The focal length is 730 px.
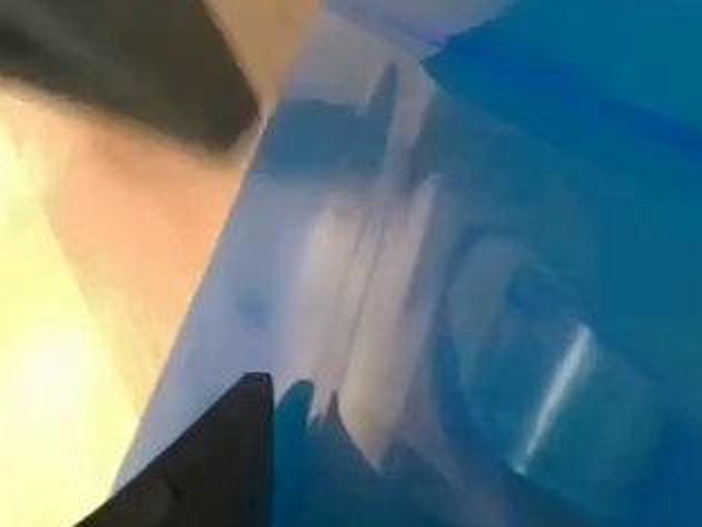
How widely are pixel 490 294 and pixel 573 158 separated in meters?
0.025

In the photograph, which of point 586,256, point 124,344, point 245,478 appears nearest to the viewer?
point 245,478

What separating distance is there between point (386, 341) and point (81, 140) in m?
0.100

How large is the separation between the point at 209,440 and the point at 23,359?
14.1 cm

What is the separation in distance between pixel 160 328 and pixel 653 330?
4.02 inches

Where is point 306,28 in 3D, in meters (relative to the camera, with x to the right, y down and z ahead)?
(-0.009, -0.046, 0.145)

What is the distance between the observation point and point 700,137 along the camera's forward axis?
11.3 cm

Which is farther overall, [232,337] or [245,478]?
[232,337]

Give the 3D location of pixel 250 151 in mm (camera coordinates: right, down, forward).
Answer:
(-21, -23, 150)

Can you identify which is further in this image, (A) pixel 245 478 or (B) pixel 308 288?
(B) pixel 308 288

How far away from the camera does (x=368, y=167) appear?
137 millimetres

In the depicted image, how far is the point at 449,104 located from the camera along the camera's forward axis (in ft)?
0.429

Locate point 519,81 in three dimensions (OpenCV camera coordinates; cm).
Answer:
(2.7, -3.0, 12.5)

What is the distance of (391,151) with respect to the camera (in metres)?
0.135

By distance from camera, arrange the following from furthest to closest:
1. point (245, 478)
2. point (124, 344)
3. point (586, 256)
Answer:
1. point (124, 344)
2. point (586, 256)
3. point (245, 478)

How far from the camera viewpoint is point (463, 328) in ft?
0.416

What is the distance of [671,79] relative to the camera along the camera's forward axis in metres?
0.114

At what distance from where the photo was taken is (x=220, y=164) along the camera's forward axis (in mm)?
155

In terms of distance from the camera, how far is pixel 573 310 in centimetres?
11.8

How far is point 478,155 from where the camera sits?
12.7 cm

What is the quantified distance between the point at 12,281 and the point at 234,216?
0.086 m

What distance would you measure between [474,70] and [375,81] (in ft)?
0.061
